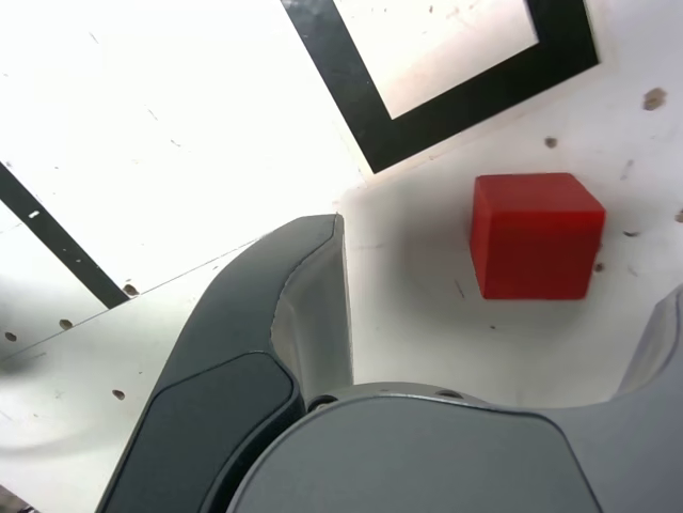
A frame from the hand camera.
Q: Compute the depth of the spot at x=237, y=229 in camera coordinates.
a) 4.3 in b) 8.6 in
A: b)
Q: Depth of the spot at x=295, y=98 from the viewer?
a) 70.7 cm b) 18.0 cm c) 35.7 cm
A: b)
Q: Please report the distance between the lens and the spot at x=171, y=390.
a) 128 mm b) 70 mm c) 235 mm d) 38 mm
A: b)
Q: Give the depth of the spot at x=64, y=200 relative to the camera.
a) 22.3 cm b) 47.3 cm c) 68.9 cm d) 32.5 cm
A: a)
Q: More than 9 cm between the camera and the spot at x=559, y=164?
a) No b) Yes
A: b)
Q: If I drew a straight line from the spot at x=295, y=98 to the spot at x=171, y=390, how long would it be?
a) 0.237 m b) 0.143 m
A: b)
